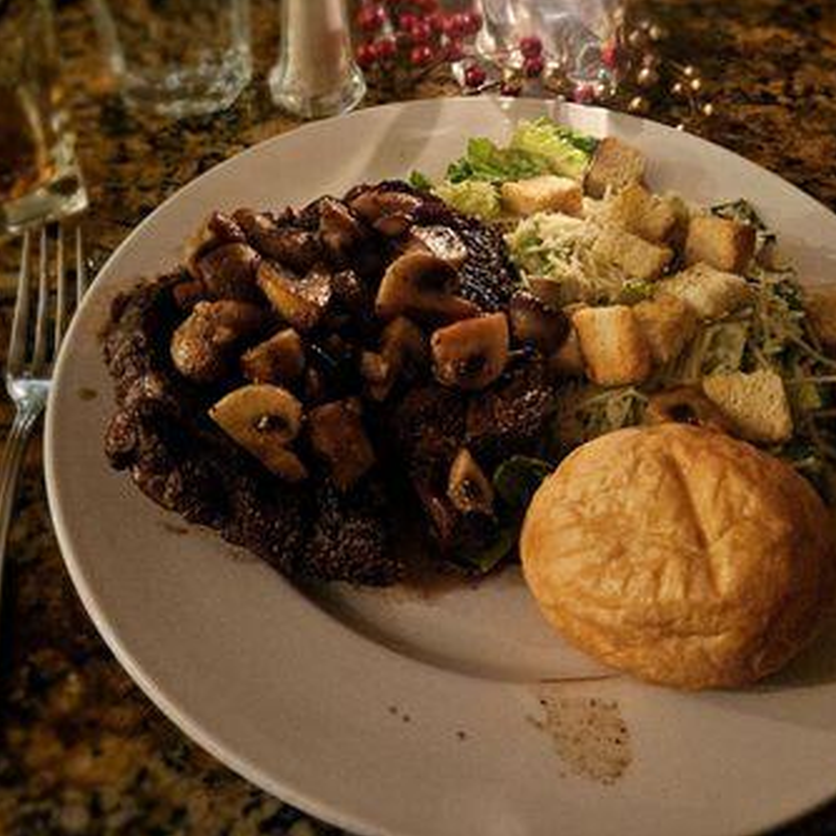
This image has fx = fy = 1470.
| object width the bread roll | 8.2 cm |
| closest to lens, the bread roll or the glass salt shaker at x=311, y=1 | The bread roll |
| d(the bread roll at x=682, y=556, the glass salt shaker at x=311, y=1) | 28.8 cm |
